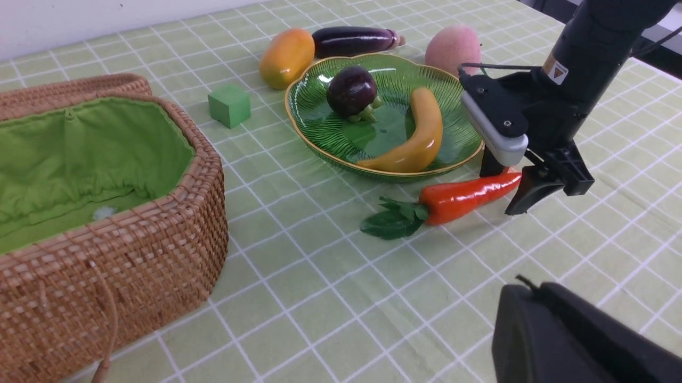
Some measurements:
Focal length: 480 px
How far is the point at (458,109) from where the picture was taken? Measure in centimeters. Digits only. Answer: 61.8
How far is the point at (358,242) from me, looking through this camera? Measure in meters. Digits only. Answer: 0.488
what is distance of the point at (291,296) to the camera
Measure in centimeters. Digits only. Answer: 43.4
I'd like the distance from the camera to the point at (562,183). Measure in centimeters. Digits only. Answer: 43.7
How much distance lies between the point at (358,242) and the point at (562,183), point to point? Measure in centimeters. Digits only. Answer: 19.9
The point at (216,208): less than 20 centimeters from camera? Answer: no
